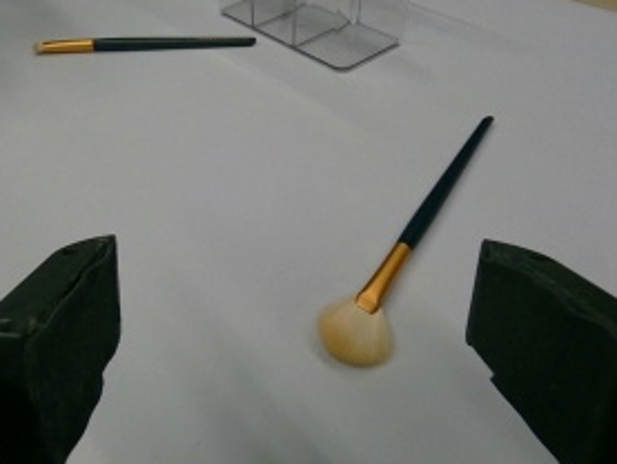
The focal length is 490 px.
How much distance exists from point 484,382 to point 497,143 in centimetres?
13.2

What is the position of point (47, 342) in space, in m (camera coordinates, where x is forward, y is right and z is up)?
(0.064, -0.036, -0.016)

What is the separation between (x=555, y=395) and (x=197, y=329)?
0.125 m

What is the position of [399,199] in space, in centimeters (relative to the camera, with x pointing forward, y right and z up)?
(22.5, 4.0, 1.5)

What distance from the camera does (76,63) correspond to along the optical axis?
30.8 centimetres

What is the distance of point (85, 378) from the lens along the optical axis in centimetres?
7.7

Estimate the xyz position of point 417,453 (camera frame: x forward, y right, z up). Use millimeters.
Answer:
(151, 32, -67)

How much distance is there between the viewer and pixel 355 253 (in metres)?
0.203

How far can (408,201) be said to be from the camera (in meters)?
0.224

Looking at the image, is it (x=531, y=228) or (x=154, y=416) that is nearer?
(x=154, y=416)

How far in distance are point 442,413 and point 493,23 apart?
11.37 inches

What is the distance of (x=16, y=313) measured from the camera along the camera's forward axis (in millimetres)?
64

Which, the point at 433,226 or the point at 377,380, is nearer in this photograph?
the point at 377,380

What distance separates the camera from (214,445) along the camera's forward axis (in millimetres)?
149

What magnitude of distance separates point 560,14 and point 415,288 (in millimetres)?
276

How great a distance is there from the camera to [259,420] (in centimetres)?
15.5

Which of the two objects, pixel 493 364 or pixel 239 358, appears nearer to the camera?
pixel 493 364

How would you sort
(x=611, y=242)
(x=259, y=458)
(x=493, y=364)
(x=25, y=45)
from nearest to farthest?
(x=493, y=364), (x=259, y=458), (x=611, y=242), (x=25, y=45)

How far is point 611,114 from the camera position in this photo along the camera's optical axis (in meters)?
0.275

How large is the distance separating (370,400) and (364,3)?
0.220 metres

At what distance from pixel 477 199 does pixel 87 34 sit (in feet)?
0.955

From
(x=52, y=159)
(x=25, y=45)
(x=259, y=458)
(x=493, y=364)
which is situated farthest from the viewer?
(x=25, y=45)

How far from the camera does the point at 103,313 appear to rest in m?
0.084
